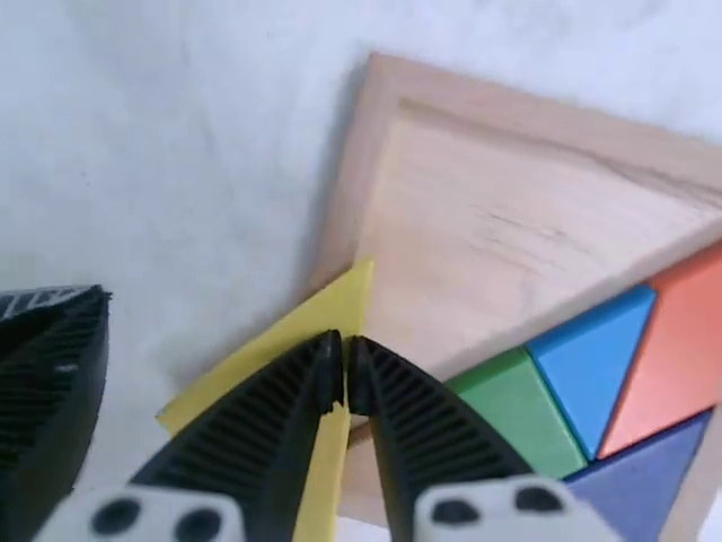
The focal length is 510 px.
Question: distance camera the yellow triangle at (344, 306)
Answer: Its depth is about 13 centimeters.

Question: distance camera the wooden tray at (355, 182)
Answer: Its depth is about 13 centimeters.

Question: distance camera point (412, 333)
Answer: Its depth is about 14 centimeters.

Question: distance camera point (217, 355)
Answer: Its depth is about 14 centimeters.

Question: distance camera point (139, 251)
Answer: Its depth is about 13 centimeters.

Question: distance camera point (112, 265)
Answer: Its depth is about 14 centimeters.

